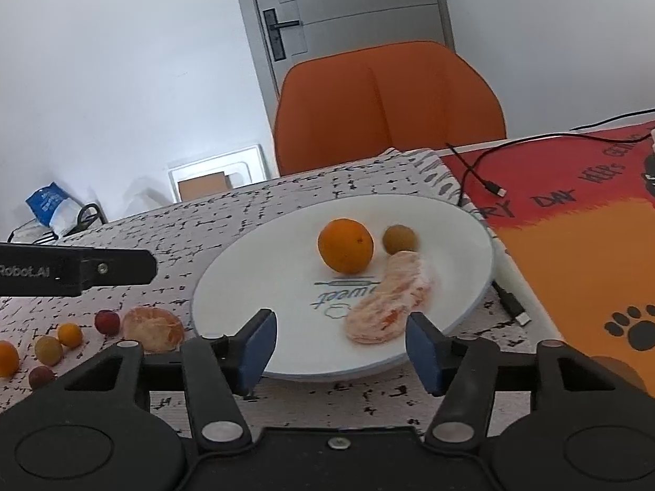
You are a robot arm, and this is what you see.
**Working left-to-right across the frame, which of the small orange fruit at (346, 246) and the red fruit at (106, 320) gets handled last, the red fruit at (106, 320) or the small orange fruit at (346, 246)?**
the small orange fruit

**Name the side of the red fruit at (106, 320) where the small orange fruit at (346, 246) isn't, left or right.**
left

